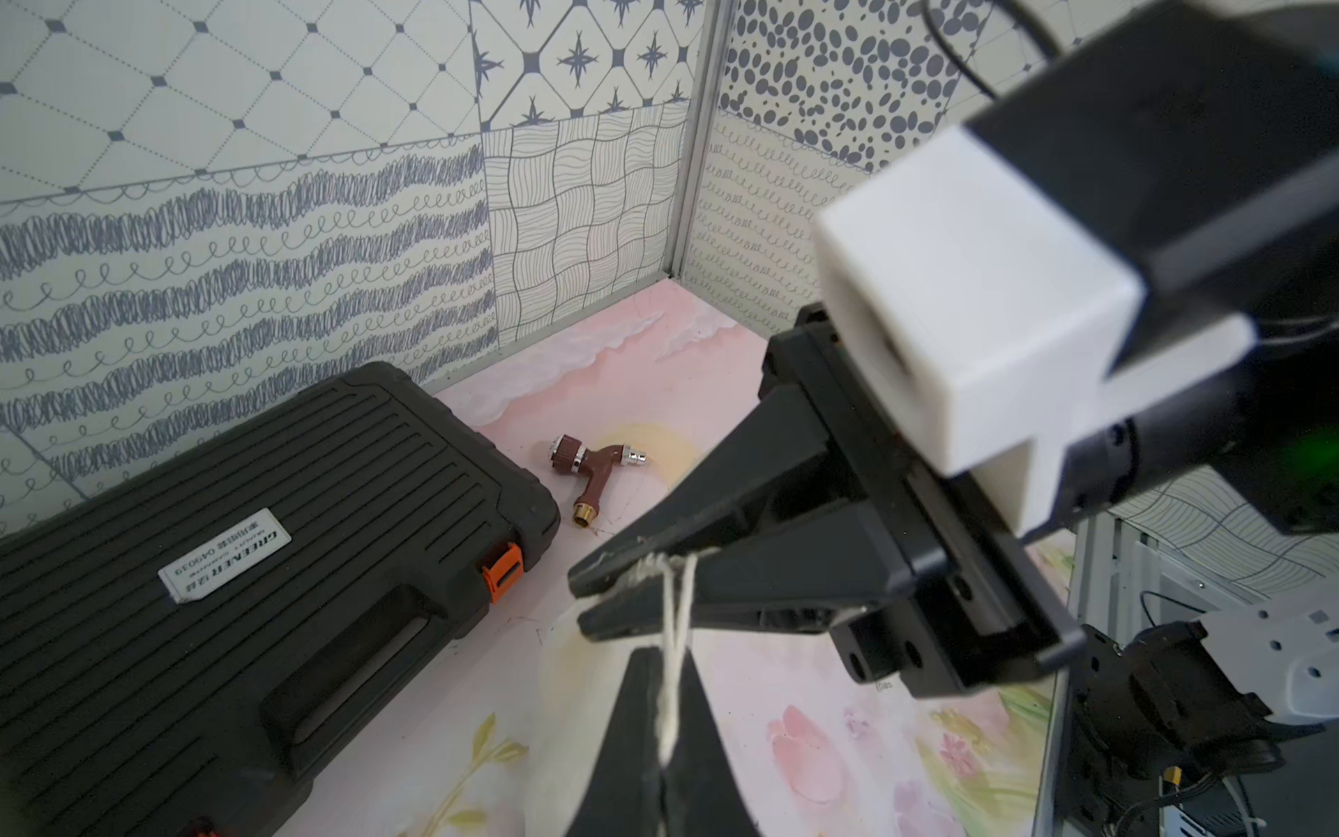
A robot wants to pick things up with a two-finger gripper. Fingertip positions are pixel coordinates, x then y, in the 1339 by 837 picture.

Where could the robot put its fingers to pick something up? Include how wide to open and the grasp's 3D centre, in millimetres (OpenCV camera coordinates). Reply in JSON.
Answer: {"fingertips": [[543, 461], [612, 490]], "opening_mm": 87, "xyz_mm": [-95, 73, 537]}

